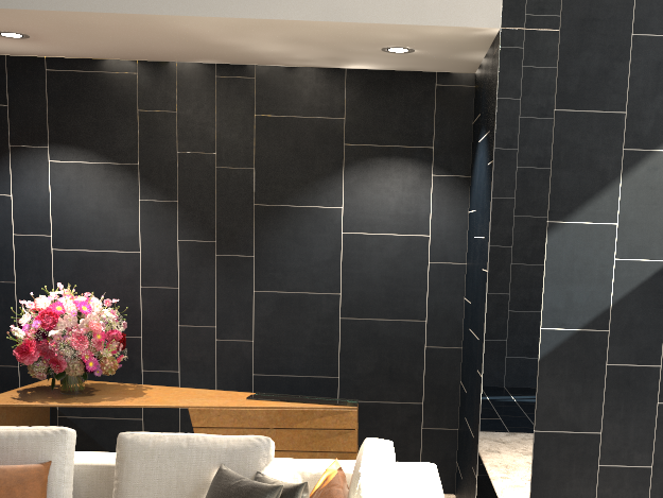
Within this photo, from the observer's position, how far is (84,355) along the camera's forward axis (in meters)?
5.49

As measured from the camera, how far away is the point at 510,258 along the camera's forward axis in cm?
481

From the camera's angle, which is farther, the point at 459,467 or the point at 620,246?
the point at 459,467

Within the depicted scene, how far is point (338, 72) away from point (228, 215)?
3.78 feet

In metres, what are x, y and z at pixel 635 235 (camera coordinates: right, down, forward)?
(1.59, -0.07, 4.77)

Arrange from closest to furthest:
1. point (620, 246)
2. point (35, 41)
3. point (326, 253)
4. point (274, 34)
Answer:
point (620, 246), point (274, 34), point (35, 41), point (326, 253)

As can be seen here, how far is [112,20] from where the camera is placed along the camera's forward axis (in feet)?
16.7

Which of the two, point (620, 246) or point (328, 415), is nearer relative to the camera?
point (620, 246)

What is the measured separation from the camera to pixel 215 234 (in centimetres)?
620

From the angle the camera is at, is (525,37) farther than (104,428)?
No

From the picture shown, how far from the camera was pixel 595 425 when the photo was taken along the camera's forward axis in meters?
4.79

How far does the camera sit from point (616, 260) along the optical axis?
477 centimetres

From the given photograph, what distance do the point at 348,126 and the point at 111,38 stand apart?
1.52m

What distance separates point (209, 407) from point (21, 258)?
6.00ft

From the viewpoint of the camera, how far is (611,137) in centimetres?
477

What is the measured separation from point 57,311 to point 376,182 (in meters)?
2.16

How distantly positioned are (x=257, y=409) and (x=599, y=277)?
6.87ft

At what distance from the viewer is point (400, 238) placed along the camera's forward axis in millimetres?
6131

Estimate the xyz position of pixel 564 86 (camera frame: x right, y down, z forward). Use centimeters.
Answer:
(119, -81, 478)

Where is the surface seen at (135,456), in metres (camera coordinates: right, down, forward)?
(-0.87, 0.91, 4.03)

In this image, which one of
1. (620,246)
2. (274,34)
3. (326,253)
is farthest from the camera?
(326,253)

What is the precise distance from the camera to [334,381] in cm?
617

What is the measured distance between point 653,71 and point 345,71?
2.08 meters
